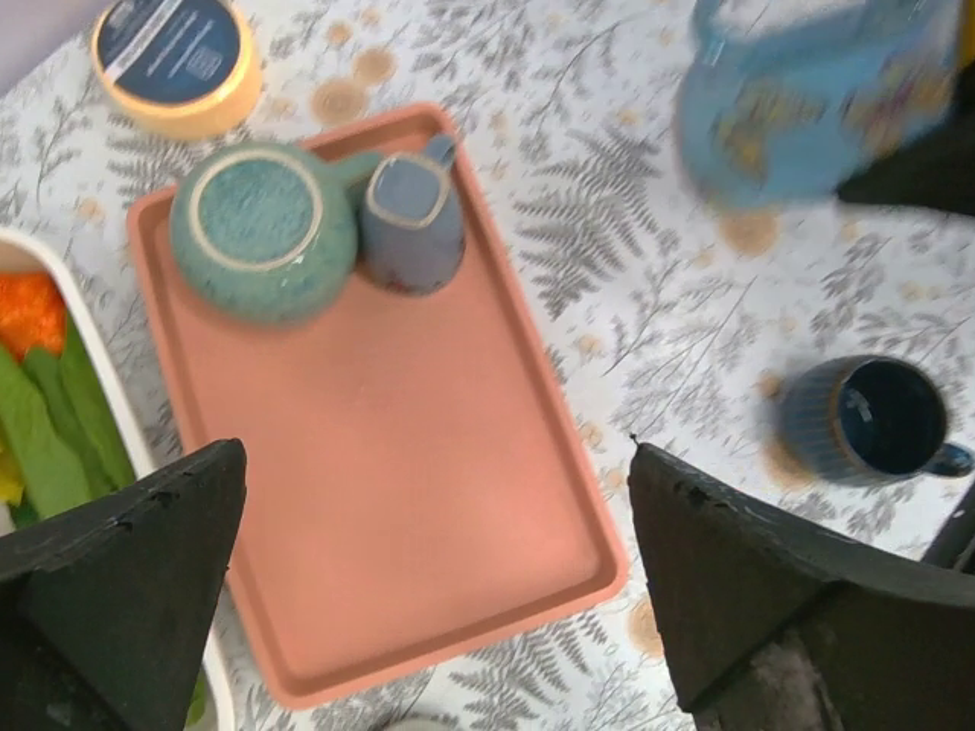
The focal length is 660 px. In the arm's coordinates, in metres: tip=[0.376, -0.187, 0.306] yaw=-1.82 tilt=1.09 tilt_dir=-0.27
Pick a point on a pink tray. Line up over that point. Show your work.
Pink tray: pixel (427, 541)
Spot straight below the gripper: (416, 495)
Error right in the picture ≈ 0.007 m
Error up in the picture ≈ -0.029 m
Picture right, in the arm's axes = (cos(yaw), sin(yaw)) = (cos(-1.82), sin(-1.82)) = (-0.247, -0.969)
Picture up, in the arm's axes = (-sin(yaw), cos(yaw)) = (0.969, -0.247)
Move = error right × picture right + error up × picture up = 0.007 × (-0.247, -0.969) + (-0.029) × (0.969, -0.247) = (-0.030, 0.000) m
New position = tip + move = (0.376, -0.187) + (-0.030, 0.000) = (0.346, -0.187) m
Length of the move = √((-0.030)² + 0.000²) = 0.030 m
Lined up already (within 0.02 m)? 0.030 ≥ 0.02, so no
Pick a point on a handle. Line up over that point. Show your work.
Handle: pixel (952, 463)
Spot straight below the gripper: (416, 495)
Error right in the picture ≈ 0.331 m
Error up in the picture ≈ 0.018 m
Picture right, in the arm's axes = (cos(yaw), sin(yaw)) = (cos(-1.82), sin(-1.82)) = (-0.247, -0.969)
Picture up, in the arm's axes = (-sin(yaw), cos(yaw)) = (0.969, -0.247)
Move = error right × picture right + error up × picture up = 0.331 × (-0.247, -0.969) + 0.018 × (0.969, -0.247) = (-0.064, -0.325) m
New position = tip + move = (0.376, -0.187) + (-0.064, -0.325) = (0.312, -0.512) m
Length of the move = √((-0.064)² + (-0.325)²) = 0.331 m
Lined up already (within 0.02 m)? 0.331 ≥ 0.02, so no
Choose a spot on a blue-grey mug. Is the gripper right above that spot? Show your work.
Blue-grey mug: pixel (863, 407)
Spot straight below the gripper: (416, 495)
Error right in the picture ≈ 0.311 m
Error up in the picture ≈ 0.060 m
Picture right, in the arm's axes = (cos(yaw), sin(yaw)) = (cos(-1.82), sin(-1.82)) = (-0.247, -0.969)
Picture up, in the arm's axes = (-sin(yaw), cos(yaw)) = (0.969, -0.247)
Move = error right × picture right + error up × picture up = 0.311 × (-0.247, -0.969) + 0.060 × (0.969, -0.247) = (-0.019, -0.316) m
New position = tip + move = (0.376, -0.187) + (-0.019, -0.316) = (0.357, -0.503) m
Length of the move = √((-0.019)² + (-0.316)²) = 0.317 m
Lined up (within 0.02 m)? 0.317 ≥ 0.02, so no
